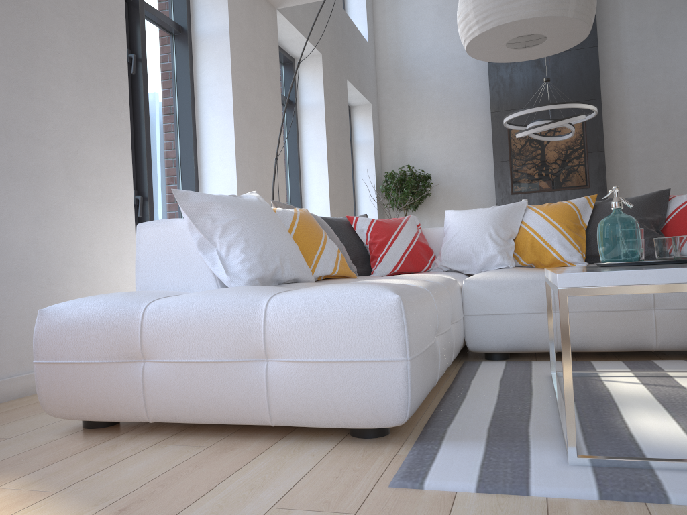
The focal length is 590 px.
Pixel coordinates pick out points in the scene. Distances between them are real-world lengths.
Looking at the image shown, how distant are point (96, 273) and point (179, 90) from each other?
2.20 m

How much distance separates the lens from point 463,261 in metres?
3.49

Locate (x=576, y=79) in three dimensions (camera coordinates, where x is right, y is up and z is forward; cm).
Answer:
(328, 250, 837)

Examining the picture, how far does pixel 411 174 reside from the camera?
896cm

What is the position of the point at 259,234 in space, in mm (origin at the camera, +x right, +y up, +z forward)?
(-328, 90, 2315)

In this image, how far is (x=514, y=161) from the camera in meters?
8.59

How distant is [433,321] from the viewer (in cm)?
195

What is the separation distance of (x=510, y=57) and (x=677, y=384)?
1656 mm

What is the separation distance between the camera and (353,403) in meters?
1.61

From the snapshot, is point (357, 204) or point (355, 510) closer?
point (355, 510)

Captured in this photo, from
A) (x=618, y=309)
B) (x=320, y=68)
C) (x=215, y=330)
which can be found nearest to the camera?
(x=215, y=330)

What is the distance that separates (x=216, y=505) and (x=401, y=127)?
28.4ft

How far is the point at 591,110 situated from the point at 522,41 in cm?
600

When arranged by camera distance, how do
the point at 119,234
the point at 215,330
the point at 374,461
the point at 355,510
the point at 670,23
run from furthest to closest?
the point at 670,23, the point at 119,234, the point at 215,330, the point at 374,461, the point at 355,510

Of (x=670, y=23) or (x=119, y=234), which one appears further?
(x=670, y=23)

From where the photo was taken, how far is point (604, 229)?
6.32ft

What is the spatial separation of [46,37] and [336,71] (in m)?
4.93

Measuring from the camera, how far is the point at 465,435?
1.62 meters

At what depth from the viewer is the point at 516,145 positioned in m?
8.58

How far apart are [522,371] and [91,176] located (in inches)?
92.1

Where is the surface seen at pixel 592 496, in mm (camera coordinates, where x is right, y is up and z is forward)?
(493, -473, 1177)

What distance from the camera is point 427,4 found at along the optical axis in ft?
30.6

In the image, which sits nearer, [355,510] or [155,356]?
[355,510]
